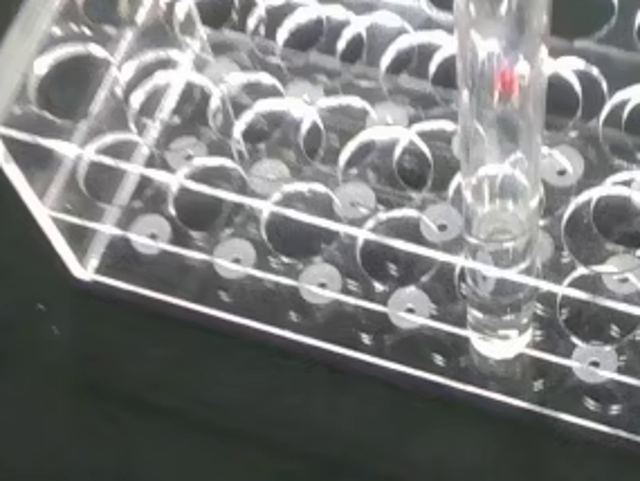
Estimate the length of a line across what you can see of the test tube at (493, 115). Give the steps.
Actual span ≈ 1.6 cm
Edges: (459, 115), (544, 115)
Span in pixels = 544 - 459 = 85 px
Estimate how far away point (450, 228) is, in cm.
31.3
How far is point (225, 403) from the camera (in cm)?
34.0
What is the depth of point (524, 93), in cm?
24.3
